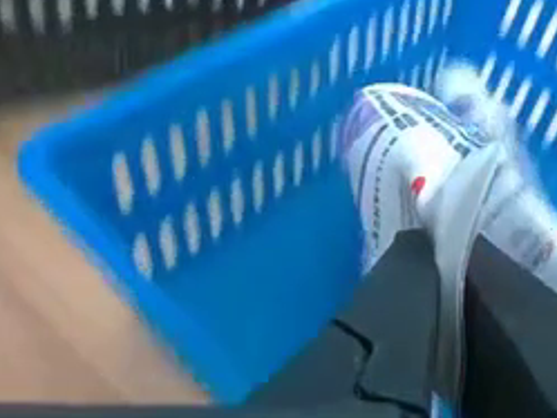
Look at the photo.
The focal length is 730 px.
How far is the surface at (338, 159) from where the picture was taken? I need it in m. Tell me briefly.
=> The surface at (338, 159) is at a depth of 0.209 m.
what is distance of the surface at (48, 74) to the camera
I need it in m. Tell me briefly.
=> The camera sees the surface at (48, 74) at a depth of 0.215 m.
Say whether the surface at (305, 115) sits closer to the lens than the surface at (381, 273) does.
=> No.
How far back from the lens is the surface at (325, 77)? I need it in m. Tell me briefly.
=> In this image, the depth of the surface at (325, 77) is roughly 0.187 m.
